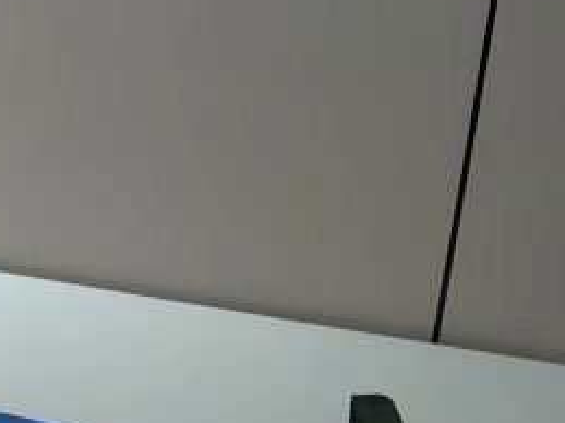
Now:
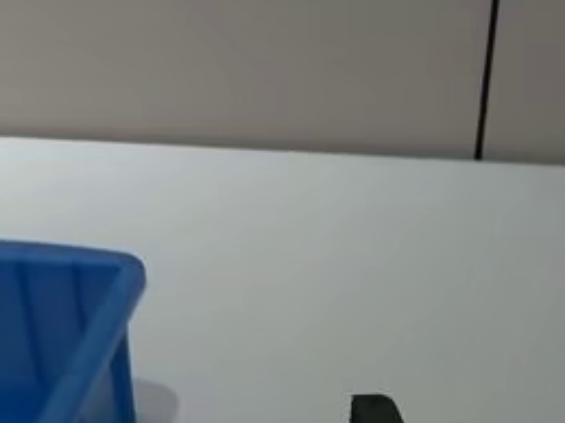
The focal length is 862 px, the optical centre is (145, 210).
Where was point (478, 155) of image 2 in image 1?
[436, 337]
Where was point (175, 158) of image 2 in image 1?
[149, 310]
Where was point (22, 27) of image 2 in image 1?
[16, 170]
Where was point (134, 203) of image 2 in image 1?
[106, 356]
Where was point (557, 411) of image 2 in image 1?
out of view
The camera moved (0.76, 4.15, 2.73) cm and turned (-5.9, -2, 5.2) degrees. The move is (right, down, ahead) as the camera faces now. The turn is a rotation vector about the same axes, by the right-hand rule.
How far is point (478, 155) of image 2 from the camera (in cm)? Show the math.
Same point in image 1: (436, 337)
Lens distortion: small
With the camera's turn undone = (436, 337) rotated by (5.9, 2, -5.2) degrees = (474, 220)
Disparity in y = 220 - 155 = 65 px
Pixels from centre = 220 - 210 = 10 px
Depth = (focal length * move down - pixels from centre * move ahead) / disparity = (862 * 4.15 - 10 * 2.73) / 65 = (3577.3 - 27.3) / 65 = 3550 / 65 = 54.6 cm
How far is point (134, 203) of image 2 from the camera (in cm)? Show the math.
Same point in image 1: (106, 356)
Lens distortion: small
With the camera's turn undone = (106, 356) rotated by (5.9, 2, -5.2) degrees = (146, 268)
Disparity in y = 268 - 203 = 65 px
Pixels from centre = 268 - 210 = 58 px
Depth = (focal length * move down - pixels from centre * move ahead) / disparity = (862 * 4.15 - 58 * 2.73) / 65 = (3577.3 - 158.34) / 65 = 3418.96 / 65 = 52.6 cm
